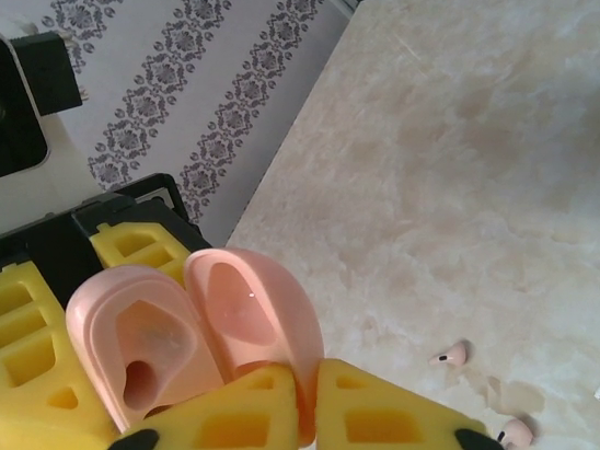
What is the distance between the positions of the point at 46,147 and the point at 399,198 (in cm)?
36.1

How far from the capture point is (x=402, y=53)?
0.562 meters

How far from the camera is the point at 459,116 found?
1.423ft

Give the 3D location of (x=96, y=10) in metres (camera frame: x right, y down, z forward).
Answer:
(-0.291, -0.307, 0.612)

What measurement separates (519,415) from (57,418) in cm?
28.4

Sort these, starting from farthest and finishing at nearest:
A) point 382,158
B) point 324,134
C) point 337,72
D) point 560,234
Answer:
point 337,72
point 324,134
point 382,158
point 560,234

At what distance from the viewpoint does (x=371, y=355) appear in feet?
1.279

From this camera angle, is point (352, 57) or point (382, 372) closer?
point (382, 372)

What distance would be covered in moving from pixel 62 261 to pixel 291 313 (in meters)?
0.096

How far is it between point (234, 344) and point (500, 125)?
37.4 centimetres

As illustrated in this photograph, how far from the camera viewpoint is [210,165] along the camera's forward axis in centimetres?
74.8

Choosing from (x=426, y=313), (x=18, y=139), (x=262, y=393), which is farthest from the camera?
(x=426, y=313)

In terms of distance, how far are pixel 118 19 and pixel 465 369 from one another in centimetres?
64.4

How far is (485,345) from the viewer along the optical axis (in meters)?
0.313

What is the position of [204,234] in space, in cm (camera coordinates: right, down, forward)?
(-17.1, 1.7, 77.2)

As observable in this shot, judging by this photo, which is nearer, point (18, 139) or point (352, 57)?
point (18, 139)

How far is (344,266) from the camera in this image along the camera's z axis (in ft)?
1.543

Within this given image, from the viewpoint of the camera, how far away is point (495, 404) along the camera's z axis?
291mm

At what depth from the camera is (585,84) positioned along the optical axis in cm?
34.0

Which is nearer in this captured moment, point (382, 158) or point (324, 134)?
point (382, 158)

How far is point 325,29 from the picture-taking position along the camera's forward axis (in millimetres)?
784

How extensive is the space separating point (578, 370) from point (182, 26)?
0.674 meters

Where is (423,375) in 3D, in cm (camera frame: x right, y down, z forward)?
(9.8, 12.0, 34.2)
